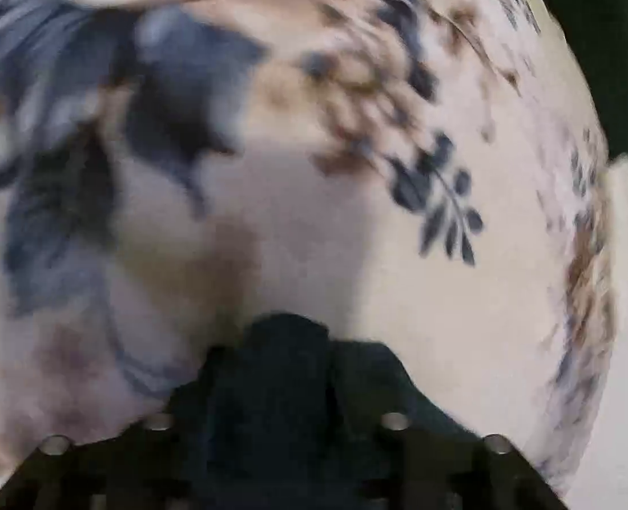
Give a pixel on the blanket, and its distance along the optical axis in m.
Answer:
[328,219], 0.112 m

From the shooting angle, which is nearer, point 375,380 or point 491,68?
point 375,380

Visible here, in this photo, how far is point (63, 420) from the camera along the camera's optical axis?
6.9cm

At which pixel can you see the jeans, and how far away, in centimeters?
(282, 476), 6.2 centimeters

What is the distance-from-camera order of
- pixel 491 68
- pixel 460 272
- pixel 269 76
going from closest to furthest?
pixel 269 76 < pixel 460 272 < pixel 491 68

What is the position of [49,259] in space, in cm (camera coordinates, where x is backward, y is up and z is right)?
(-7.0, -0.1, -6.6)

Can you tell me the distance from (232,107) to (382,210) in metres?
0.063

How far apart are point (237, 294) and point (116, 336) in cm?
3.6

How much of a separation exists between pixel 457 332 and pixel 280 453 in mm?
108

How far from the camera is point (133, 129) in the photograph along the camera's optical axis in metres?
0.081

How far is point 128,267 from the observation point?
0.081 m

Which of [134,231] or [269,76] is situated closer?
[134,231]

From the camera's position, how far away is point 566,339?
244 mm

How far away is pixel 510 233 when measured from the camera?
177mm

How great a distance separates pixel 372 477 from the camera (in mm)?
64

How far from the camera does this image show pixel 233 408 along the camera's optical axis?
7.7cm

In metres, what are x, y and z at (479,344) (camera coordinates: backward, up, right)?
(-0.159, -0.044, 0.085)

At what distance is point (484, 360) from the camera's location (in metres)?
0.162

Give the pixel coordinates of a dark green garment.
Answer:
[625, 19]

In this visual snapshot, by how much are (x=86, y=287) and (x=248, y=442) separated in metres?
0.056
